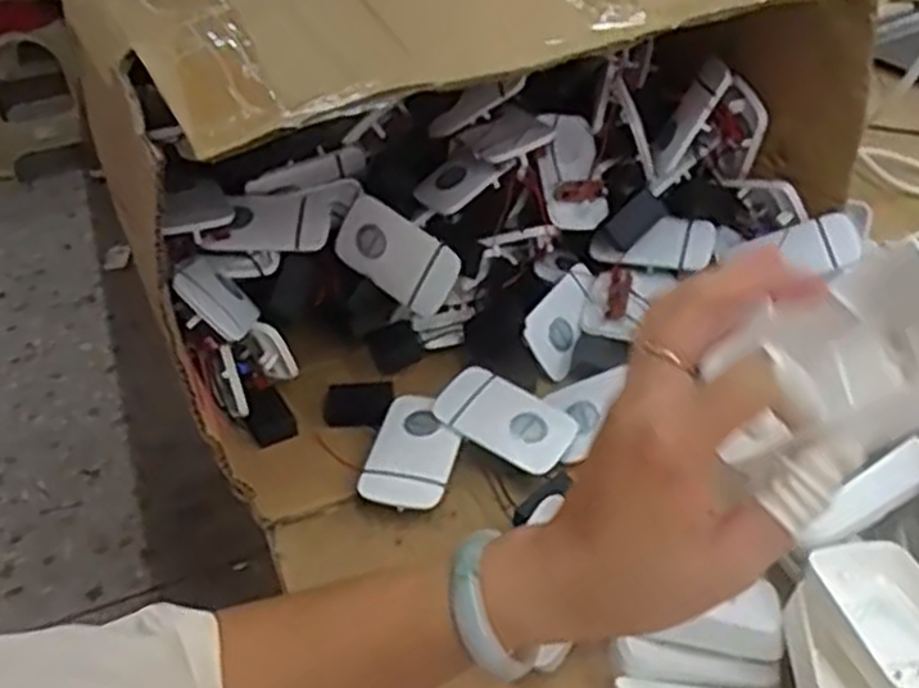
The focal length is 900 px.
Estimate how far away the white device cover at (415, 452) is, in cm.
62.0
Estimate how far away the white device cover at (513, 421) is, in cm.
63.0
